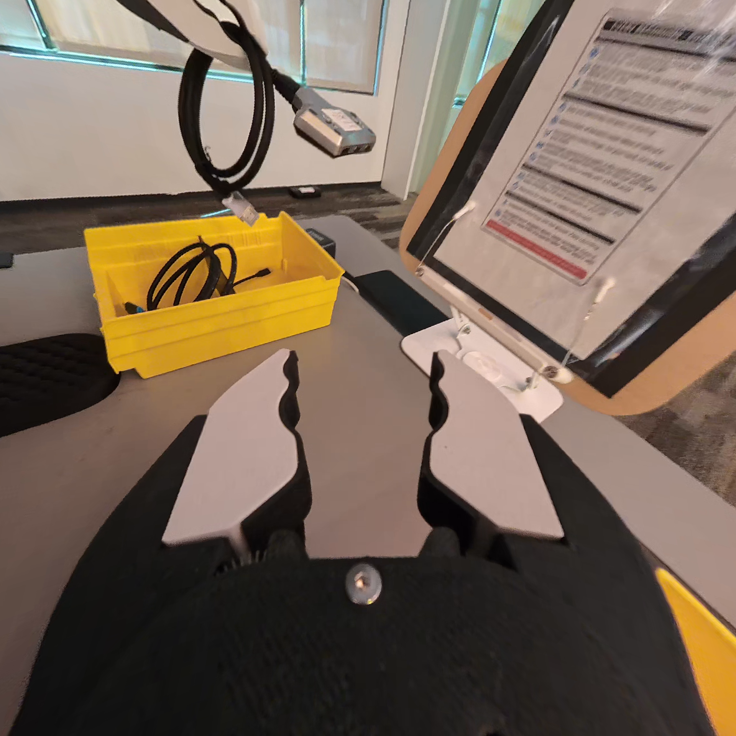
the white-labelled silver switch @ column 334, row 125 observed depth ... 25cm
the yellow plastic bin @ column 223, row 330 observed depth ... 39cm
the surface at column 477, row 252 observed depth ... 35cm
